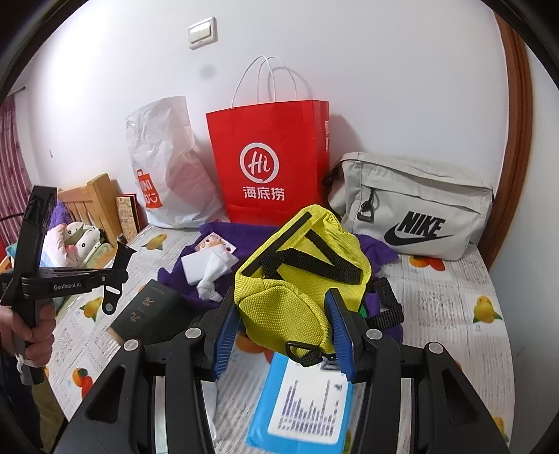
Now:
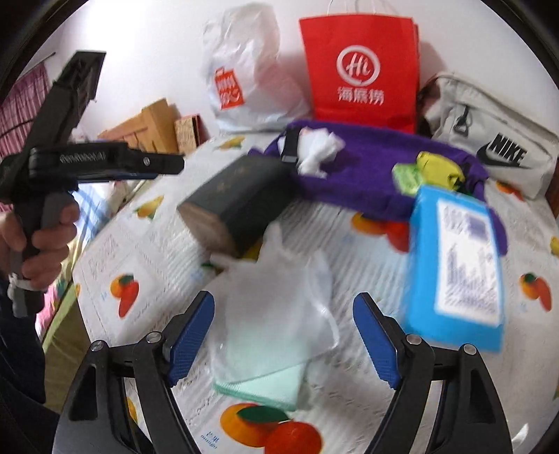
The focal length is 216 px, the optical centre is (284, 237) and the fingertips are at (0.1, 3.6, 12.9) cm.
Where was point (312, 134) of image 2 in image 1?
[207, 255]
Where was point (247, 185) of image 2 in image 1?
[153, 314]
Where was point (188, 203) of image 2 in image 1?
[112, 329]
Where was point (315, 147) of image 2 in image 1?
[209, 269]
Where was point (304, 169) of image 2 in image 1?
[200, 290]
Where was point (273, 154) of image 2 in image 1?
[178, 273]
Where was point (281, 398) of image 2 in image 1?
out of view
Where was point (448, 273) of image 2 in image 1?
[284, 405]
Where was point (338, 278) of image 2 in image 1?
[222, 389]
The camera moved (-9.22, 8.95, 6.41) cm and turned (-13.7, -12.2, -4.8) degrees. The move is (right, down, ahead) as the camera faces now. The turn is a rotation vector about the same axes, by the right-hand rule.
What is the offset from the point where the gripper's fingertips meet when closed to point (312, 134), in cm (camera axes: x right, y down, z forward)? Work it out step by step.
In image 1: (207, 255)
Lens distortion: too large to triangulate
Depth by eye ~ 30.6 cm
Right of the camera ~ 4.3 cm
Down from the camera ~ -16.0 cm
From the fingertips = (right, down, depth) - fingertips = (4.3, -16.0, 30.6) - (0.1, 3.6, 12.9) = (4.2, -19.6, 17.7) cm
Between the fingers? no
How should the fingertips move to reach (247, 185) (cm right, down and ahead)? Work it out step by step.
In image 1: (153, 314)
Lens distortion: too large to triangulate
Depth by eye ~ 21.9 cm
Right of the camera ~ -3.8 cm
Down from the camera ~ -5.5 cm
From the fingertips = (right, down, depth) - fingertips = (-3.8, -5.5, 21.9) - (0.1, 3.6, 12.9) = (-3.9, -9.1, 9.0) cm
Between the fingers? no
